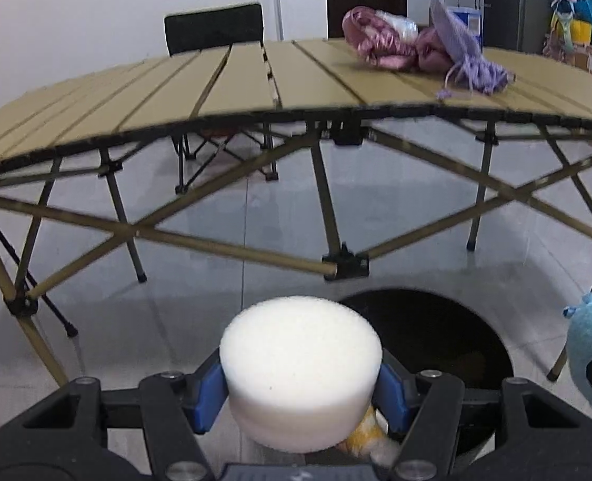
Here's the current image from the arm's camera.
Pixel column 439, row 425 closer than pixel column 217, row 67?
yes
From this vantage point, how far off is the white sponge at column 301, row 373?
~10.8 centimeters
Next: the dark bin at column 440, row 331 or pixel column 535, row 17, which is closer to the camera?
the dark bin at column 440, row 331
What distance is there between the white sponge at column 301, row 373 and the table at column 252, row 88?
~27.7 centimeters
